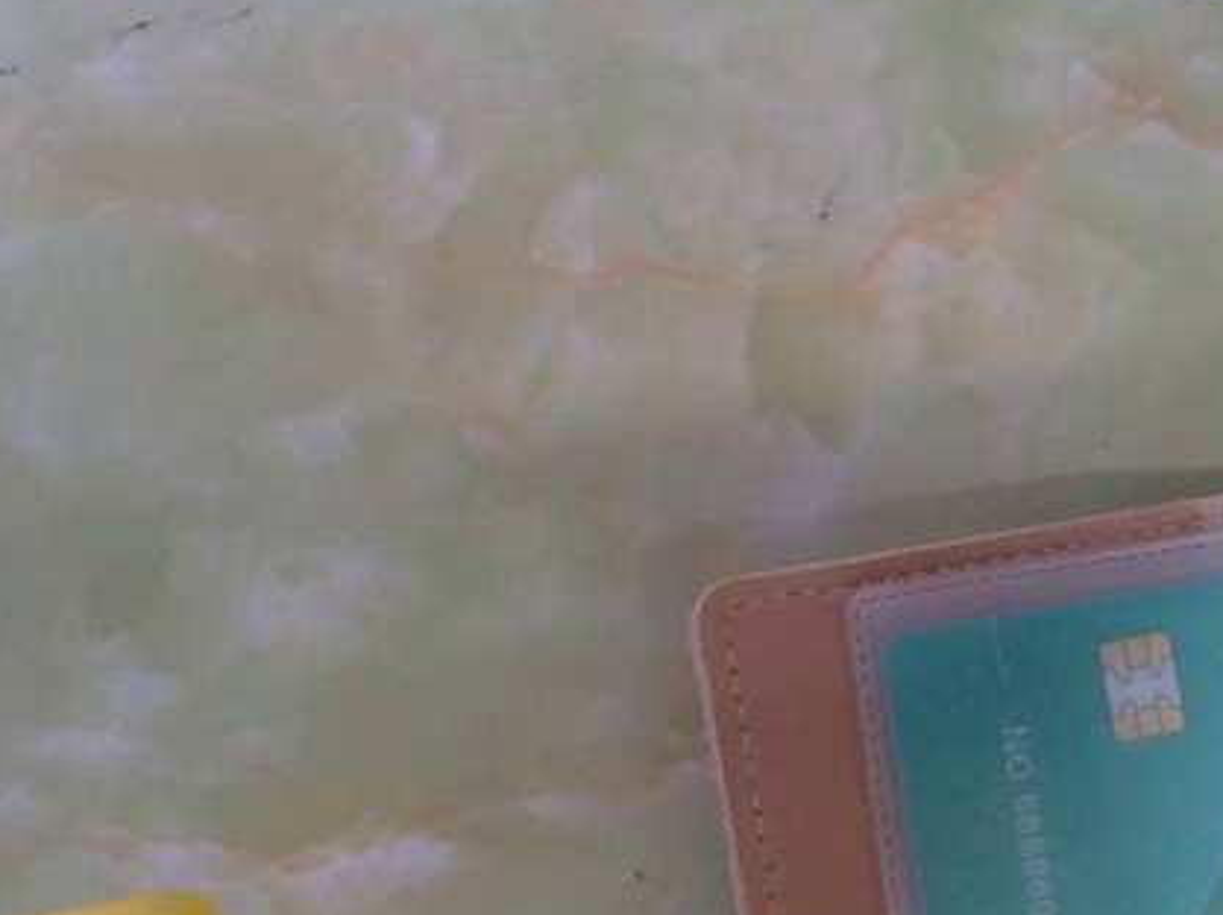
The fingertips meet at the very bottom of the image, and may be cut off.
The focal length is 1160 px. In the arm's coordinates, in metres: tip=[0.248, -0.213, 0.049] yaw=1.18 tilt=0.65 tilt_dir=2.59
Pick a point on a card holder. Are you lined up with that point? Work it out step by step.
Card holder: pixel (802, 684)
Spot straight below the gripper: (763, 828)
Gap right in the picture ≈ 0.004 m
Gap up in the picture ≈ 0.017 m
Picture right, in the arm's axes = (cos(yaw), sin(yaw)) = (cos(1.18), sin(1.18)) = (0.381, 0.925)
Picture up, in the arm's axes = (-sin(yaw), cos(yaw)) = (-0.925, 0.381)
Move = gap right * picture right + gap up * picture up = 0.004 * (0.381, 0.925) + 0.017 * (-0.925, 0.381) = (-0.014, 0.010) m
Goal = tip + move = (0.248, -0.213) + (-0.014, 0.010) = (0.234, -0.203) m
Distance to move = sqrt((-0.014)^2 + 0.010^2) = 0.017 m
Lined up (within 0.02 m)? 0.017 < 0.02, so yes
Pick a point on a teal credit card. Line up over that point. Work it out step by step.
Teal credit card: pixel (1148, 860)
Spot straight below the gripper: (763, 828)
Gap right in the picture ≈ 0.042 m
Gap up in the picture ≈ -0.002 m
Picture right, in the arm's axes = (cos(yaw), sin(yaw)) = (cos(1.18), sin(1.18)) = (0.381, 0.925)
Picture up, in the arm's axes = (-sin(yaw), cos(yaw)) = (-0.925, 0.381)
Move = gap right * picture right + gap up * picture up = 0.042 * (0.381, 0.925) + (-0.002) * (-0.925, 0.381) = (0.018, 0.038) m
Goal = tip + move = (0.248, -0.213) + (0.018, 0.038) = (0.266, -0.175) m
Distance to move = sqrt(0.018^2 + 0.038^2) = 0.042 m
Lined up before moving (within 0.02 m)? 0.042 >= 0.02, so no
